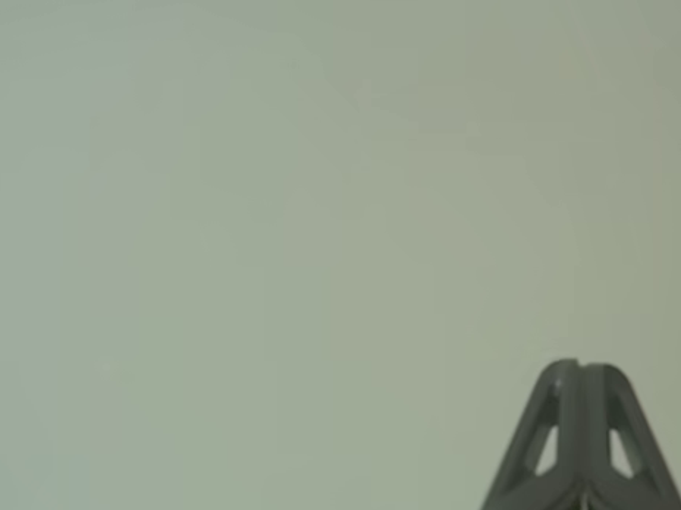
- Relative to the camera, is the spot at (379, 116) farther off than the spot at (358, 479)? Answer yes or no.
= no
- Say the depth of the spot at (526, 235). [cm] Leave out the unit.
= 63.7
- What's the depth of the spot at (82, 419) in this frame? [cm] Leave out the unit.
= 79.7
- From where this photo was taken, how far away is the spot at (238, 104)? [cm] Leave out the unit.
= 64.0
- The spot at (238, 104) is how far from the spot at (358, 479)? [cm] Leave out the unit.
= 39.8
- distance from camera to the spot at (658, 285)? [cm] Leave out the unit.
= 63.1
